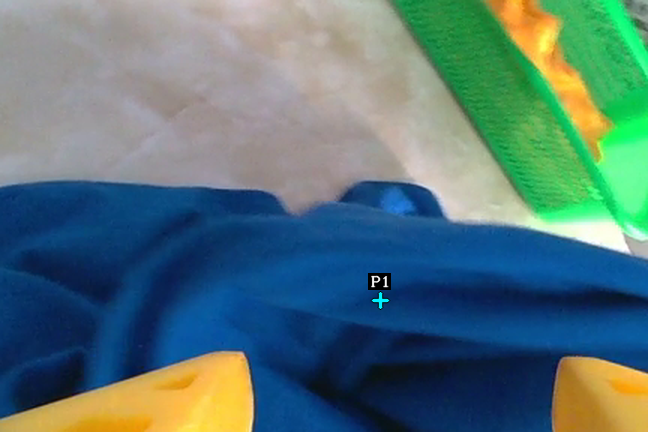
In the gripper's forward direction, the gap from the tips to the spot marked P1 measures seven centimetres.
